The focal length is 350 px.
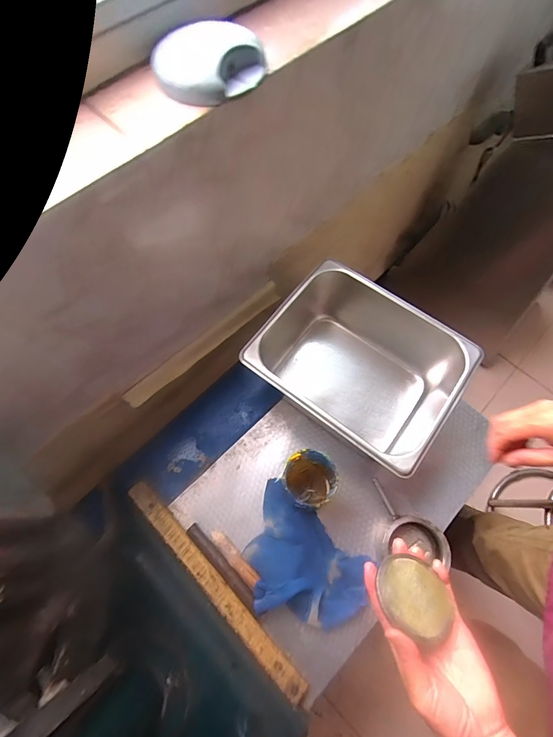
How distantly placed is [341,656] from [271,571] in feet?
0.530

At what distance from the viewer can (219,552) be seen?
0.598 m

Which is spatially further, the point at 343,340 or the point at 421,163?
the point at 421,163

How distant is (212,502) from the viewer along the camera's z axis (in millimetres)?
641

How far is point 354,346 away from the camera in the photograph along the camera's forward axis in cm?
74.5

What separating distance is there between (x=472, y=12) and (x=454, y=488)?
0.906 m

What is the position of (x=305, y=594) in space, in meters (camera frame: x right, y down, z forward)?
(0.045, 0.352, 0.552)

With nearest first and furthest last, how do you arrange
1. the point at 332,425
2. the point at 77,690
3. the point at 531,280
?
the point at 77,690 < the point at 332,425 < the point at 531,280

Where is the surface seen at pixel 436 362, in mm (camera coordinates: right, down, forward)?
(291, -11, 644)

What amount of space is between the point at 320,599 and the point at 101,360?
49.6 centimetres

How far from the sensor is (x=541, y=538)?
603mm

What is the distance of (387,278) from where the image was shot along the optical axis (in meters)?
1.303

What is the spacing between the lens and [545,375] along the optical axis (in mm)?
1573

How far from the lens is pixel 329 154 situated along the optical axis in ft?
2.097

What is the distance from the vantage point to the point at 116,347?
521 millimetres

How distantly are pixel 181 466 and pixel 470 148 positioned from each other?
1.144 metres

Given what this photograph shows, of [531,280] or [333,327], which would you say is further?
[531,280]

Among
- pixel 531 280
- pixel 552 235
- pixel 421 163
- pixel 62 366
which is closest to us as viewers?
pixel 62 366

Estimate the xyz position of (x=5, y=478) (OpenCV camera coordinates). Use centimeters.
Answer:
(-19.5, 7.9, 25.5)

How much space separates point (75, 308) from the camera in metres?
0.416

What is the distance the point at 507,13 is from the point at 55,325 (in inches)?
41.31

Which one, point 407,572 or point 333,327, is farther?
point 333,327

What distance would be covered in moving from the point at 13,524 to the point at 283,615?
1.623 feet
